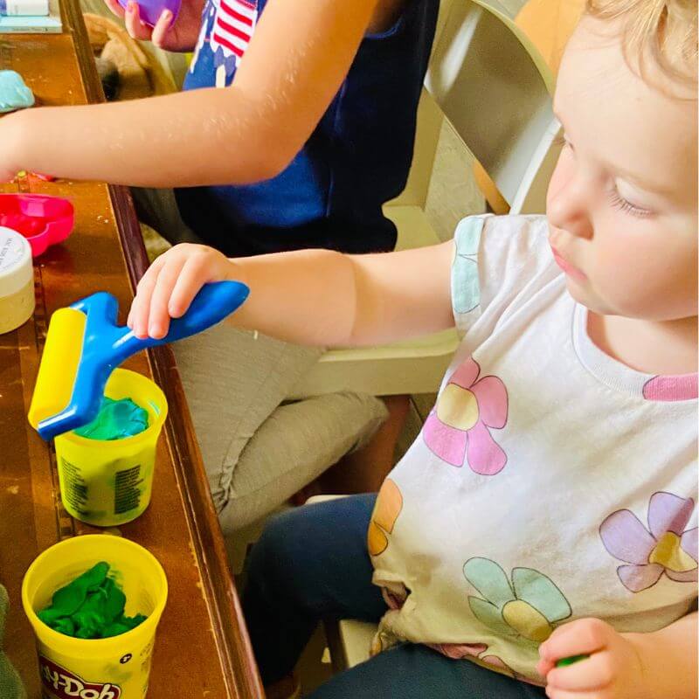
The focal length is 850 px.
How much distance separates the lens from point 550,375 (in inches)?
26.5

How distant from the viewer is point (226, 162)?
795 millimetres

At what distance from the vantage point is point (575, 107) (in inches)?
20.0

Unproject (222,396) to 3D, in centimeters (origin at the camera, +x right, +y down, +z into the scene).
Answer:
(-14, 5, 94)

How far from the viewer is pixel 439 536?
73 centimetres

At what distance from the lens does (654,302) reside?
1.77 feet

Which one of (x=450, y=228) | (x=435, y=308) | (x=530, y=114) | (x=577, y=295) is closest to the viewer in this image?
(x=577, y=295)

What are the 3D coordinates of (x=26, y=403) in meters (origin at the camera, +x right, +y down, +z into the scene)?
(-0.23, 0.04, 0.61)

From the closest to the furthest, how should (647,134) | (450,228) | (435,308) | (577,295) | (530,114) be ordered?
1. (647,134)
2. (577,295)
3. (435,308)
4. (530,114)
5. (450,228)

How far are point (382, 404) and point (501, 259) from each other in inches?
17.0

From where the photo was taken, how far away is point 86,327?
22.2 inches

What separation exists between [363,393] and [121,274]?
42 cm

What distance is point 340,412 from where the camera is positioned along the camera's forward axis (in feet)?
3.42

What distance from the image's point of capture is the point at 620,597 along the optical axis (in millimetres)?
671

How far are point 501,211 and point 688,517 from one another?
0.71 m

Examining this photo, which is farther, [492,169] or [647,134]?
[492,169]

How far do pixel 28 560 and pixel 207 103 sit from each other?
1.47 ft

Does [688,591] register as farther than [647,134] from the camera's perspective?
Yes

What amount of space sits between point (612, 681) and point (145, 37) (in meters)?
0.91

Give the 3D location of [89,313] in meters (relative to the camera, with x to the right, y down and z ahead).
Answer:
(-0.18, -0.02, 0.58)

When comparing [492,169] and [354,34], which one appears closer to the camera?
[354,34]

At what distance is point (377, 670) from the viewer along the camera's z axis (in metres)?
0.72

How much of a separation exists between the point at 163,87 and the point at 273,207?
0.42 meters
